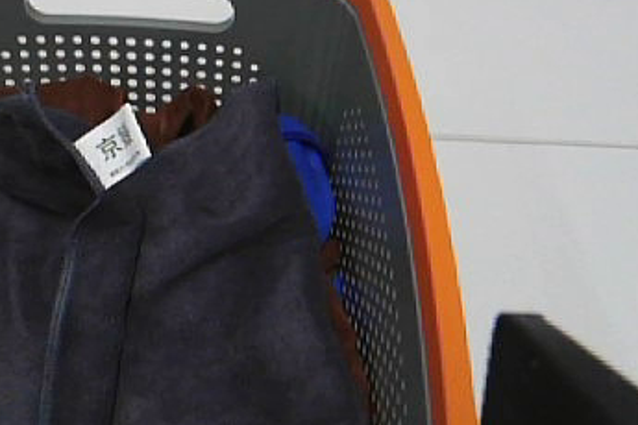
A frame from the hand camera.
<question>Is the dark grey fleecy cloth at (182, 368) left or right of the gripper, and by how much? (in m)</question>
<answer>0.020 m left.</answer>
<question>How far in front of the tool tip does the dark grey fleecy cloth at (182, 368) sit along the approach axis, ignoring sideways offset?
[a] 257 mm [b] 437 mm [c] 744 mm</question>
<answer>[a] 257 mm</answer>
